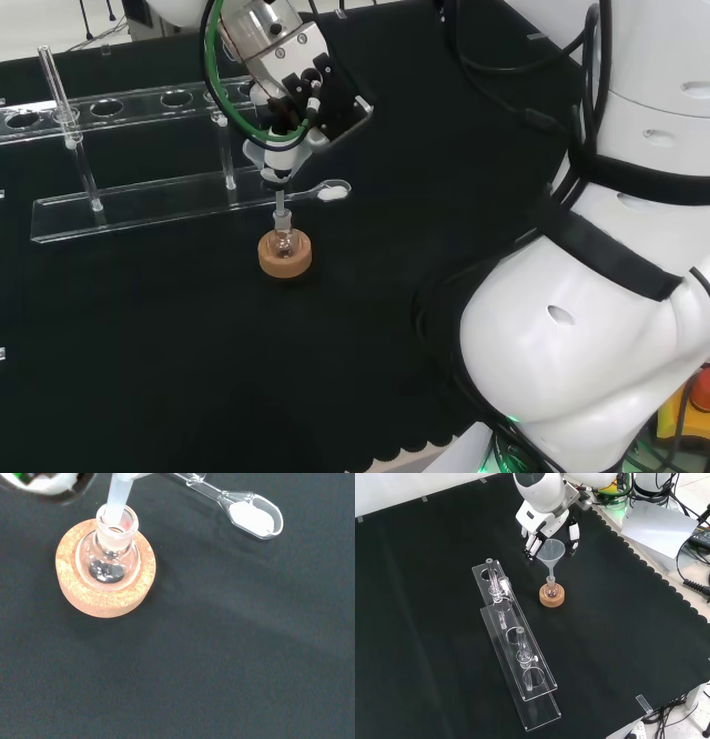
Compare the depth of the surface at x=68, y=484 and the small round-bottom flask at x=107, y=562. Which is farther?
The surface at x=68, y=484.

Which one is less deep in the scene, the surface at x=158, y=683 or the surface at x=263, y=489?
The surface at x=158, y=683.

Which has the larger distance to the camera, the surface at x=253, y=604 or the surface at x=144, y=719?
The surface at x=253, y=604.

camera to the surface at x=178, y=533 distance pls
32.9 cm.

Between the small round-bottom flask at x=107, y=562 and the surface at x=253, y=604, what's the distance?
15.1 cm.

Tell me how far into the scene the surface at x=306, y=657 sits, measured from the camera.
33.0 cm.

